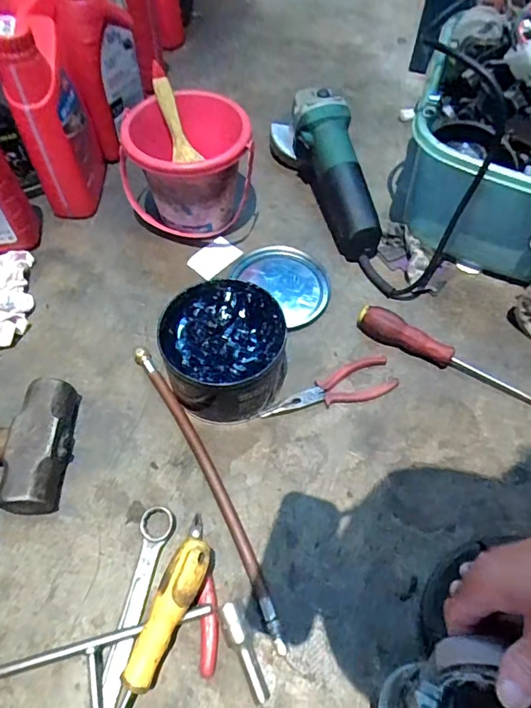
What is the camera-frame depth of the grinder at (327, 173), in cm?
64.4
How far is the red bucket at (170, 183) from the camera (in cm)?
61.1
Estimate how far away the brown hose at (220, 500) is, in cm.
47.0
